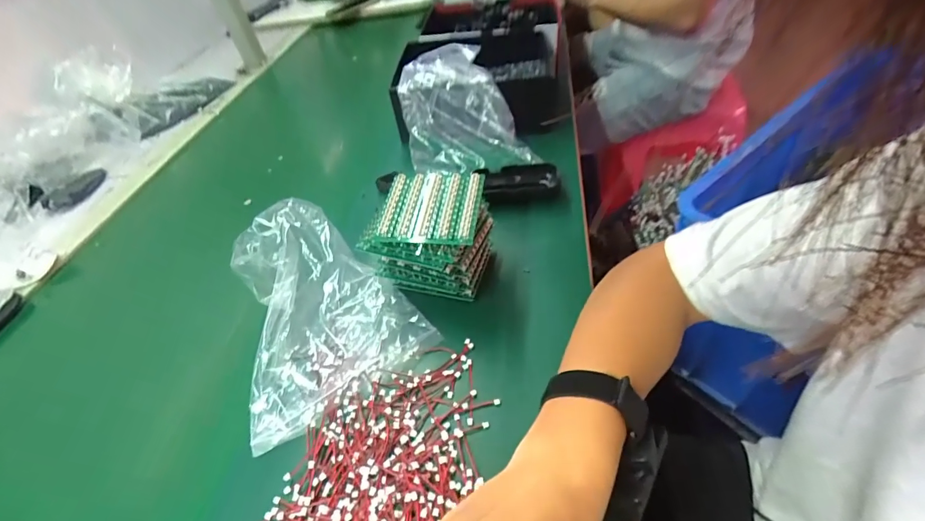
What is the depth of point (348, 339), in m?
0.365
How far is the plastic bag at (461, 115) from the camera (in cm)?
56.2
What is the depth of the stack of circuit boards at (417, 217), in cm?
39.8
